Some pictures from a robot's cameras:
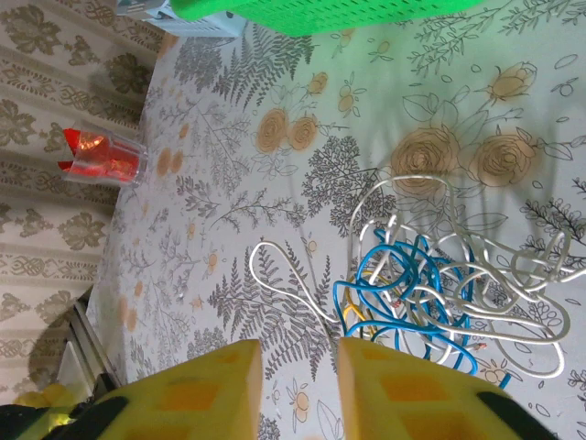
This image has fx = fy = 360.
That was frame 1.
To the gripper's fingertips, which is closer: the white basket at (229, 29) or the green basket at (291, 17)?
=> The green basket
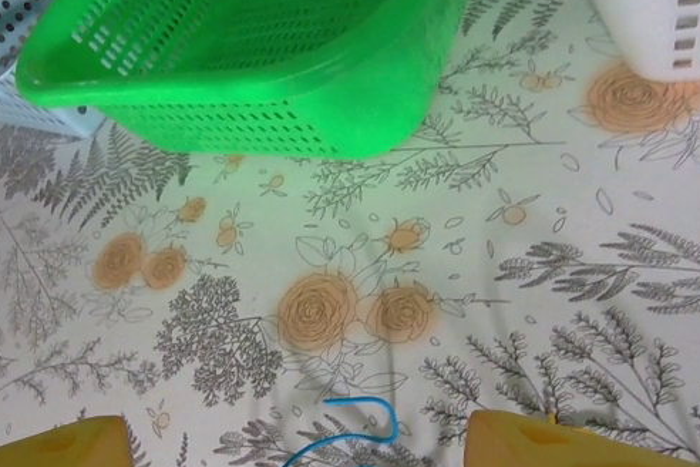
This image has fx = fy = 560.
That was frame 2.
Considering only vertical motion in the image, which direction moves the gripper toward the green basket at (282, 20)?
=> Up
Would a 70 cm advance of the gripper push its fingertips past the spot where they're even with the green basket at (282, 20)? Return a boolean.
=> True
